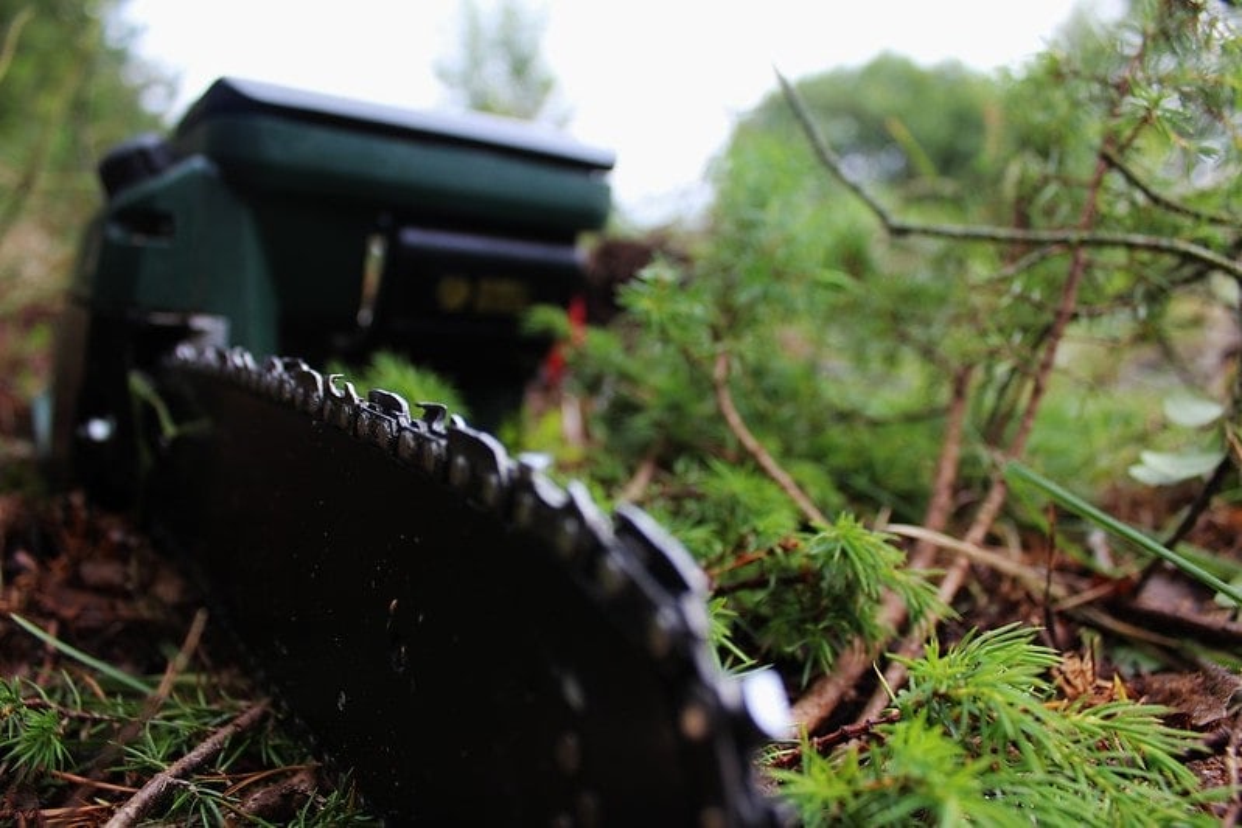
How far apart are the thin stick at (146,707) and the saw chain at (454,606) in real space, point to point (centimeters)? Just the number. 14
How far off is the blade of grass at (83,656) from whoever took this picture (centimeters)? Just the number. 36
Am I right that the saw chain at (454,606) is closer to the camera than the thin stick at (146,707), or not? Yes.
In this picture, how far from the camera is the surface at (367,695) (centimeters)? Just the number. 30
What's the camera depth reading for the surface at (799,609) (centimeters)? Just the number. 35
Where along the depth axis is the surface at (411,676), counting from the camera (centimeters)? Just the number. 28
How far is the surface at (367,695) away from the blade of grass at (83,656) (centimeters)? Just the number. 12
